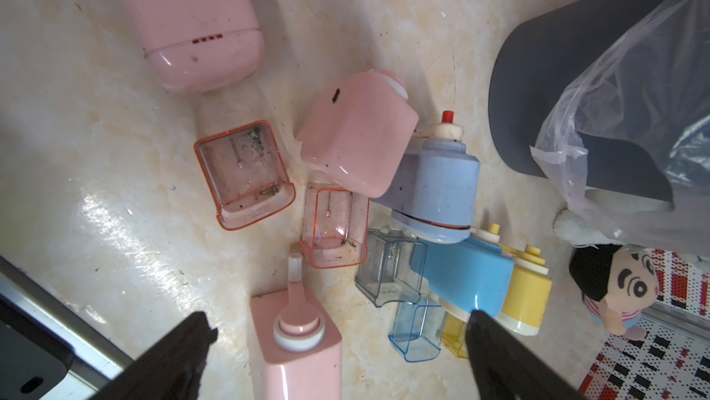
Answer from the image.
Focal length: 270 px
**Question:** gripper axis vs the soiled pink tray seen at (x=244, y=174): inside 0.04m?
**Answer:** no

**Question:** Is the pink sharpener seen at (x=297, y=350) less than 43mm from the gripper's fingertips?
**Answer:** no

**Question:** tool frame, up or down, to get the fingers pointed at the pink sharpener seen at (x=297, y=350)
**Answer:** Move the gripper down.

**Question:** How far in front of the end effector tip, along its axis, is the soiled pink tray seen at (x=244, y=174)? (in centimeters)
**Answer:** 12.6cm ahead.

